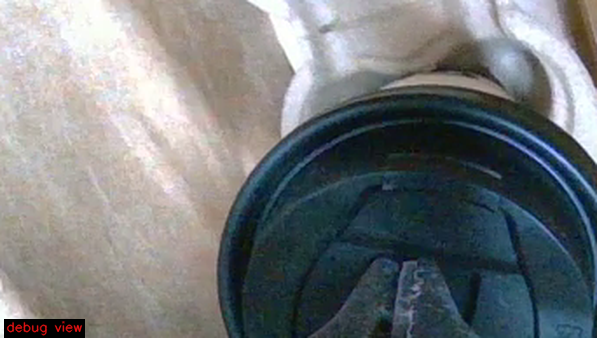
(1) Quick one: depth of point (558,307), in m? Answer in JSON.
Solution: {"answer_m": 0.138}
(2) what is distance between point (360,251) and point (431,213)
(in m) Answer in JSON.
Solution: {"answer_m": 0.016}
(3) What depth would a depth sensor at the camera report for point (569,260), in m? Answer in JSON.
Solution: {"answer_m": 0.134}
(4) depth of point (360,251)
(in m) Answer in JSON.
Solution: {"answer_m": 0.146}
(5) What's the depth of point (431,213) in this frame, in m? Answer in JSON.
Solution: {"answer_m": 0.141}
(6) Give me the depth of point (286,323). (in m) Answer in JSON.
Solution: {"answer_m": 0.150}
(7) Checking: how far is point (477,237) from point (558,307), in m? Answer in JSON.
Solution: {"answer_m": 0.021}
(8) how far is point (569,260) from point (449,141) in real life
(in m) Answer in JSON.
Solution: {"answer_m": 0.033}
